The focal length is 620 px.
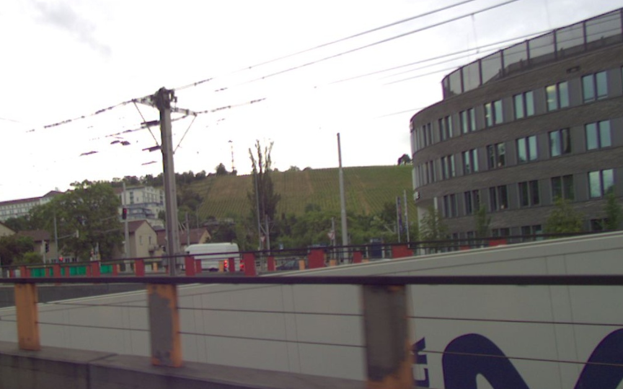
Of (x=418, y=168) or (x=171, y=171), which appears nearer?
(x=171, y=171)

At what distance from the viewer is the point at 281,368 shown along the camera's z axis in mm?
6198

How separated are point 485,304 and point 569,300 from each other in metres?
0.60

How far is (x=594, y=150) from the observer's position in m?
52.9

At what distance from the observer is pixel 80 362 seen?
773cm

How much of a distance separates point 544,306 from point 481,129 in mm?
56334

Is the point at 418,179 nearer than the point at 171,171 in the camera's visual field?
No

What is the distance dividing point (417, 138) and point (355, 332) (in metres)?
62.8

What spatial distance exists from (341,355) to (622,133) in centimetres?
5120

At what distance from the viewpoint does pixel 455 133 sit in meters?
61.9

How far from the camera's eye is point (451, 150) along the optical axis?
62.3 metres

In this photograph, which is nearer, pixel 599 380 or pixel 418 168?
pixel 599 380

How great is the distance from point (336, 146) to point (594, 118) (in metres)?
20.2

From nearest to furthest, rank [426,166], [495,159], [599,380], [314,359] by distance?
[599,380], [314,359], [495,159], [426,166]

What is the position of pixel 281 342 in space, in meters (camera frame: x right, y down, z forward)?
(-0.31, 1.45, 6.21)

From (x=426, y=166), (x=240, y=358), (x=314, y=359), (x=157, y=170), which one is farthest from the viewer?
(x=426, y=166)

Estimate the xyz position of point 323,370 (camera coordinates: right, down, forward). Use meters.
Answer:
(0.11, 1.65, 5.94)

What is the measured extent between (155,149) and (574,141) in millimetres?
40382

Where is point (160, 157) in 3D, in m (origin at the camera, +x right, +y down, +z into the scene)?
(-5.79, -1.44, 23.35)

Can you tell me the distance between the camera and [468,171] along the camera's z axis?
60.5m

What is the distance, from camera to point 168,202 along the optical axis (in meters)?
23.4

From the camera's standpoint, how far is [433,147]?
211ft

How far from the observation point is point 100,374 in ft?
24.6
